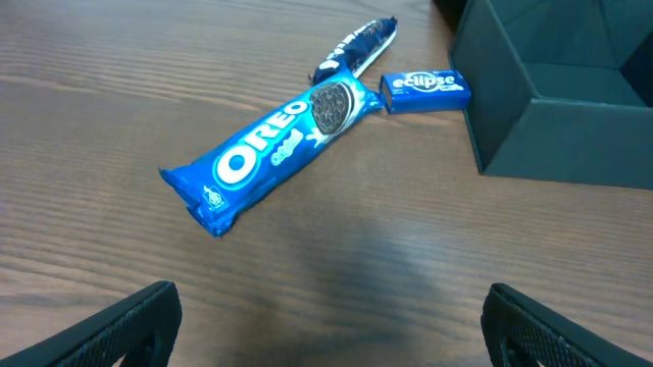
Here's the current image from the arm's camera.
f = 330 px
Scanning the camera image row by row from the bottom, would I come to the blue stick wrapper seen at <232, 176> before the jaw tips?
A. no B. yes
A
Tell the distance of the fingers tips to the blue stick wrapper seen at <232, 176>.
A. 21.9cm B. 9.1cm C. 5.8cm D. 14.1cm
D
